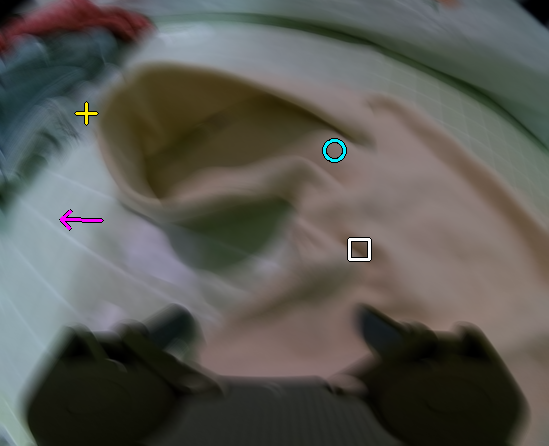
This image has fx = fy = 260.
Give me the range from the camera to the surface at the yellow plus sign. around 219 mm
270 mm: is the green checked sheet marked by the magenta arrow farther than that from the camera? no
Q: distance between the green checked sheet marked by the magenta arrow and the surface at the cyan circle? around 242 mm
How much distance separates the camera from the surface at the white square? around 150 mm
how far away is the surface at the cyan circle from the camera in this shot around 170 mm
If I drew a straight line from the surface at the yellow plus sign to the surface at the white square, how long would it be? around 336 mm
